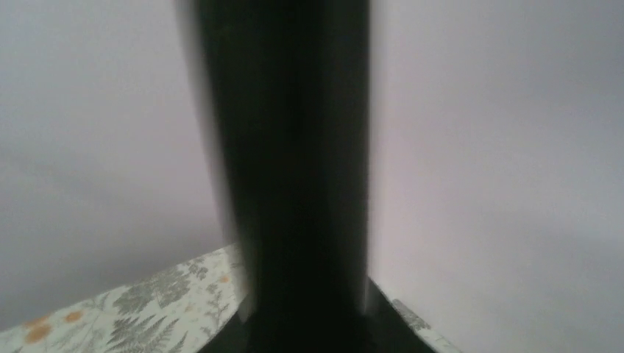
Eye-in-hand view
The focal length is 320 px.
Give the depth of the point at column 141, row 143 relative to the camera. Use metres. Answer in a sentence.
Relative to the camera, the point at column 141, row 143 sits at a depth of 0.490 m.
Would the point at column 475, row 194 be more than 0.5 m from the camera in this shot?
No
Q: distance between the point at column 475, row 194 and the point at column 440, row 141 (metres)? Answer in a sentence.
distance from the point at column 475, row 194 to the point at column 440, row 141 is roughly 0.059 m
